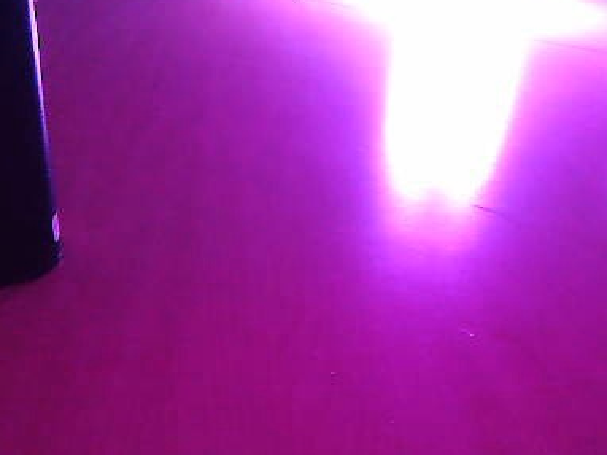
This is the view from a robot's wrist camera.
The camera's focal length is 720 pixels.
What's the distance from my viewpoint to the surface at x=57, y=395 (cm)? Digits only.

33.4

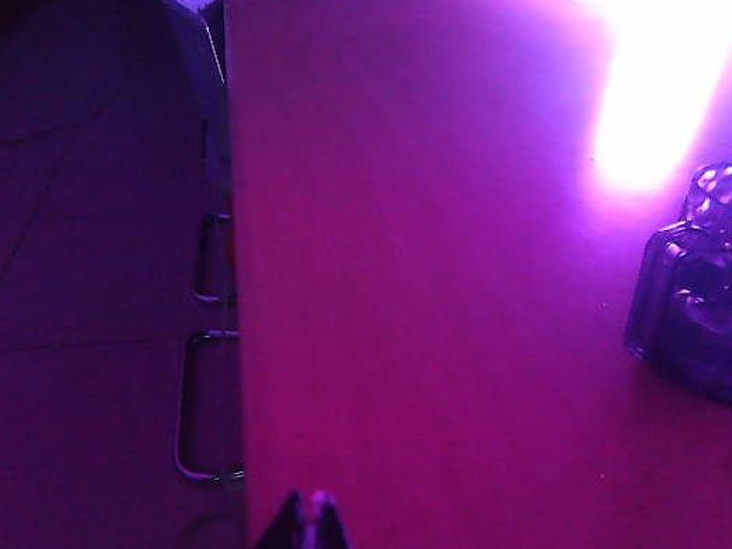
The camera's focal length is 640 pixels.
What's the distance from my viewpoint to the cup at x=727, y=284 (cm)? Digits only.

28.5

